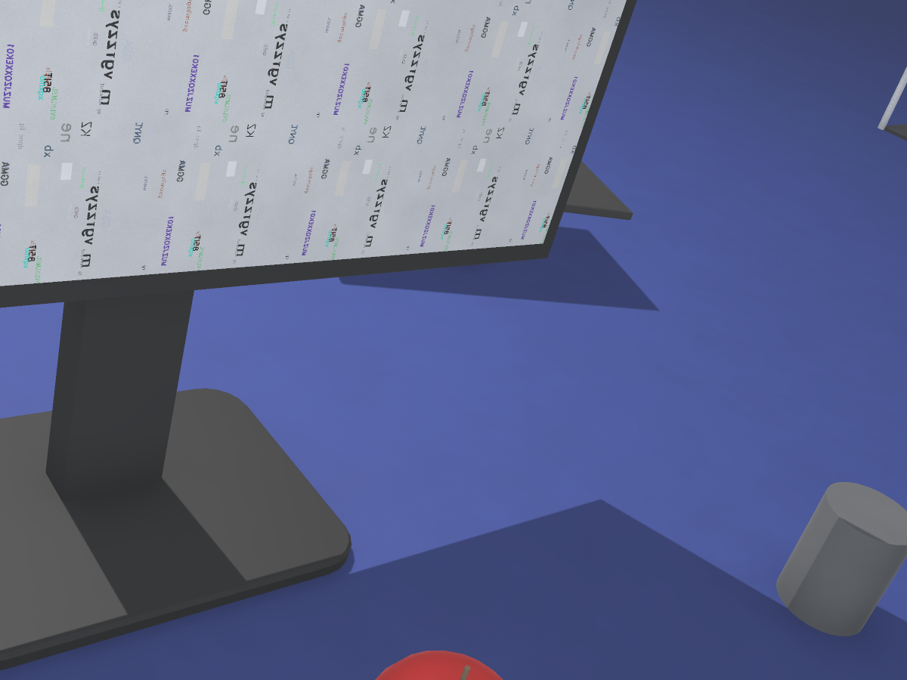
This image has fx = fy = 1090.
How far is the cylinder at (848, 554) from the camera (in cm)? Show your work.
True span ≈ 9.2 cm
Opposite edges: (810, 625), (882, 494)
Span in the image = √((882 − 810)² + (625 − 494)²) = 149 px
Distance from the camera = focal length × true span / span in the image = 1090 × 9.2 / 149 = 67.3 cm
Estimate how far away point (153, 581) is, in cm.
53.7
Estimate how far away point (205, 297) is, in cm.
80.7
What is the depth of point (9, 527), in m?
0.543
